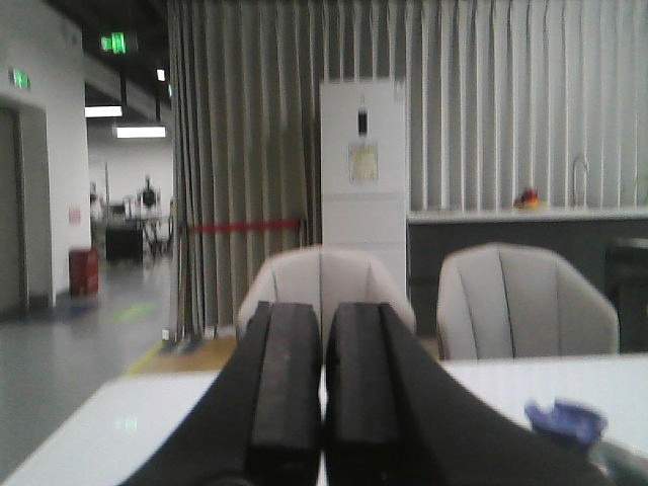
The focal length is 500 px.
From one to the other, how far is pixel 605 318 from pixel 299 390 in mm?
1421

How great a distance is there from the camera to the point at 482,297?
1387 mm

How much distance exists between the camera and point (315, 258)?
1467 mm

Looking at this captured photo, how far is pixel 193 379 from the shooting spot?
87.5cm

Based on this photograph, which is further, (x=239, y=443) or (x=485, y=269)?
(x=485, y=269)

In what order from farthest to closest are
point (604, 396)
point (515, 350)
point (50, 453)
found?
point (515, 350)
point (604, 396)
point (50, 453)

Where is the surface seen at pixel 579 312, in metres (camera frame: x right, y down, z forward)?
(0.674, 0.243, 1.324)

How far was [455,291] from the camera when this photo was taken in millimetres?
1352

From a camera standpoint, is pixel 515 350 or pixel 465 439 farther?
pixel 515 350

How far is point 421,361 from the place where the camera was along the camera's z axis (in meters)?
0.08

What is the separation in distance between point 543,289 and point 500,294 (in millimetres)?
112

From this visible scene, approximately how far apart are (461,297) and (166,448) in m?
1.36

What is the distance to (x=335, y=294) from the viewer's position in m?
1.41

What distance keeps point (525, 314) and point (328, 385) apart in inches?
56.12

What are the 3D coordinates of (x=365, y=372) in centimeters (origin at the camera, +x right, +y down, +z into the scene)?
(0.7, 2.7, 8.8)

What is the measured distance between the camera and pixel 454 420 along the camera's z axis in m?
0.07

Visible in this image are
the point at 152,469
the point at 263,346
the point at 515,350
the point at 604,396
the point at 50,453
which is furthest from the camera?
the point at 515,350

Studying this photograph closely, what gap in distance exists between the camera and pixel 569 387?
80.3 centimetres

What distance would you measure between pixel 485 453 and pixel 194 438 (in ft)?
0.12

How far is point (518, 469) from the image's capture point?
6.1cm

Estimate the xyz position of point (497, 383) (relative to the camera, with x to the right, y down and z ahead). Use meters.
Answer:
(0.286, 0.269, 0.827)

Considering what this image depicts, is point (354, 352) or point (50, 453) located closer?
point (354, 352)

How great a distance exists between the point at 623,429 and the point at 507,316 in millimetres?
759
